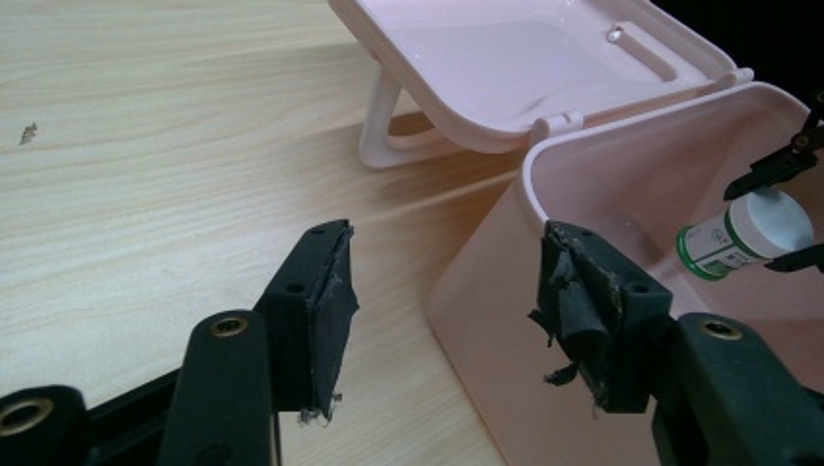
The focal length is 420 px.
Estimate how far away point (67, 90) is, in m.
0.255
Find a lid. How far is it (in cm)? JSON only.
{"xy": [502, 63], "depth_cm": 24.4}
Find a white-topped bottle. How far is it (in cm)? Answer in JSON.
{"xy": [758, 230], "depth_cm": 22.8}
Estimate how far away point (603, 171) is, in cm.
22.4
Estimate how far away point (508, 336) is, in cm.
17.9
